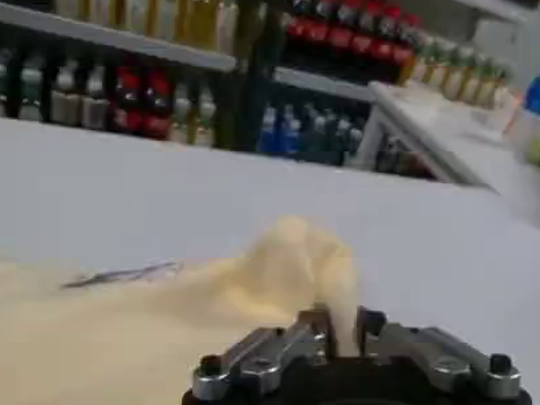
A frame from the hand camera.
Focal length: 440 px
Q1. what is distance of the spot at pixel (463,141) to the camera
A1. Somewhere near 35.6in.

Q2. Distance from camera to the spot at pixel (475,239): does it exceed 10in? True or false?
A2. True.

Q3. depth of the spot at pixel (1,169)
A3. Depth: 15.1in.

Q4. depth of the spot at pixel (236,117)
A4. Around 48.4in.

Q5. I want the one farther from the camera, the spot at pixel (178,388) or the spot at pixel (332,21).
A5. The spot at pixel (332,21) is further.

